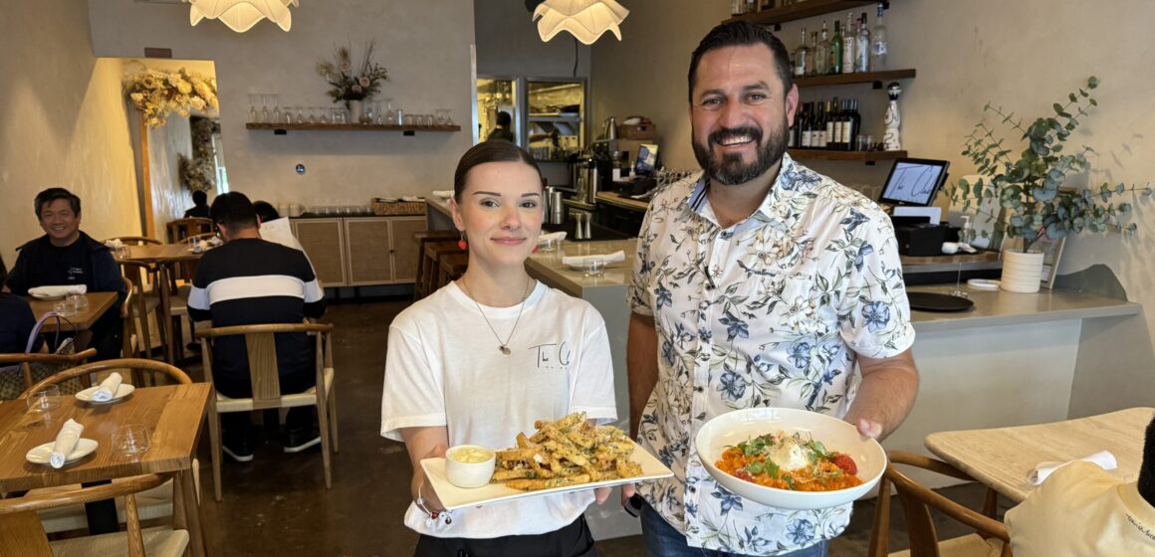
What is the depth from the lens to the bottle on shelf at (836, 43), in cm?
485.9
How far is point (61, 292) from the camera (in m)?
3.816
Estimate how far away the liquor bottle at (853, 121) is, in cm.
482.4
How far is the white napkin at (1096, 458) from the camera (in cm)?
180.3
